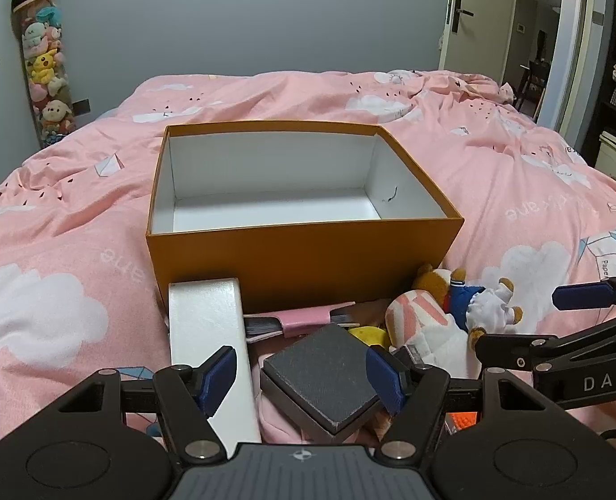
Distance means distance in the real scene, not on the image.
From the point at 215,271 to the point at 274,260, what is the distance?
0.050 m

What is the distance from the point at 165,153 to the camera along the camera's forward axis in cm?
36.1

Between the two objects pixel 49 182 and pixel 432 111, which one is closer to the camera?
pixel 49 182

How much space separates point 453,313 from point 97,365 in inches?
11.81

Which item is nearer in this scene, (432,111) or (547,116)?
(432,111)

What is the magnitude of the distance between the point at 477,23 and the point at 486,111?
1.312 m

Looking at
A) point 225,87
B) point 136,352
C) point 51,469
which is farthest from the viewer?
point 225,87

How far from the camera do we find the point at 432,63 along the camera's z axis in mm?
1941

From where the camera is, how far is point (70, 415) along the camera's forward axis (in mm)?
56

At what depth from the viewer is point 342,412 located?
186 millimetres

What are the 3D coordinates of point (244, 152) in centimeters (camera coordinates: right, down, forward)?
(-8.3, -13.0, 42.5)

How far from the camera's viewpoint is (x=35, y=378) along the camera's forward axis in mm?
152

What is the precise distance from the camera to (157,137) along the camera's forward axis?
53.3 centimetres

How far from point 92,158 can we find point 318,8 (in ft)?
5.884

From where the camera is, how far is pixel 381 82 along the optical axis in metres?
1.064

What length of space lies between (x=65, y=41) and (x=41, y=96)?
0.374 meters

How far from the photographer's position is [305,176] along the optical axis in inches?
18.81

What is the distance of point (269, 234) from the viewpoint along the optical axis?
0.256m

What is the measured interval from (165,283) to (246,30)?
6.428 feet

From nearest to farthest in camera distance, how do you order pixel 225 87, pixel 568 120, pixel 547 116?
1. pixel 225 87
2. pixel 568 120
3. pixel 547 116

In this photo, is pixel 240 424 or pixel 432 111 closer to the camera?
pixel 240 424

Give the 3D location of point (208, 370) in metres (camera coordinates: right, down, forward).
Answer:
(-0.034, 0.041, 0.106)

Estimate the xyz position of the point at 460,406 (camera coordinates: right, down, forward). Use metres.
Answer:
(0.046, 0.046, 0.084)
